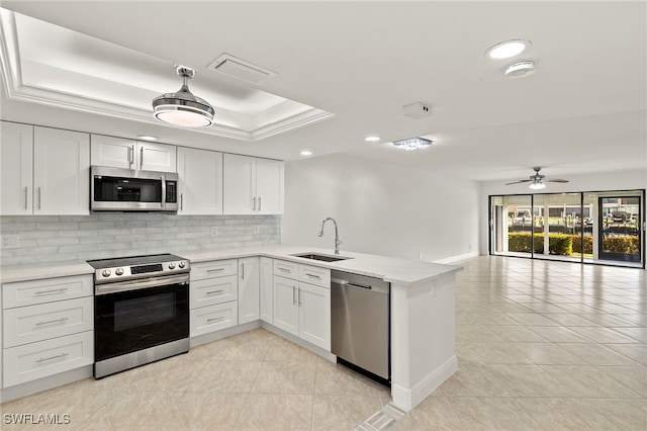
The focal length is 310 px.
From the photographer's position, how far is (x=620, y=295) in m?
5.52

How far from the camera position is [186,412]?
2.29m

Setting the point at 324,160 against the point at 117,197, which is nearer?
the point at 117,197

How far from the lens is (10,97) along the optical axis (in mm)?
2066

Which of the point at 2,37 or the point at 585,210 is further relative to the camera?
the point at 585,210

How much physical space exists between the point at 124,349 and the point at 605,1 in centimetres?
389

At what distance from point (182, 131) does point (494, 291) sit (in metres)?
5.70

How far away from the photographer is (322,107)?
7.69 ft

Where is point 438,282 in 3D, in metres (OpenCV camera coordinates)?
(0.97, 0.57, 2.65)

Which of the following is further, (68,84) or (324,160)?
(324,160)

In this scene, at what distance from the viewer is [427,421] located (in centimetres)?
219

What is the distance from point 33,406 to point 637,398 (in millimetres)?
4654

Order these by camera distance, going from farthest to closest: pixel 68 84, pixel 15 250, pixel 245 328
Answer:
pixel 245 328, pixel 15 250, pixel 68 84

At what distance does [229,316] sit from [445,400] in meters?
2.35

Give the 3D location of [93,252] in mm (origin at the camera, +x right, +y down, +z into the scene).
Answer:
(-2376, 381, 3246)

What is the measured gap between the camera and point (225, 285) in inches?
141

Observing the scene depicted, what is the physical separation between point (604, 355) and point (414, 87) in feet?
11.2

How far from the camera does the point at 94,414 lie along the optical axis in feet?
7.47

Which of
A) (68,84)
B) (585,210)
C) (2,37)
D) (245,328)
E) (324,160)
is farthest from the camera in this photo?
(585,210)

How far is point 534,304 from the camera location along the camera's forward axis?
5000 mm

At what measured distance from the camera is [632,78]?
1.81 metres

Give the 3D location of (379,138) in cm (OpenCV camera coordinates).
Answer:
(58, -80, 327)

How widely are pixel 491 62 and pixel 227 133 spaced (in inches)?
94.7
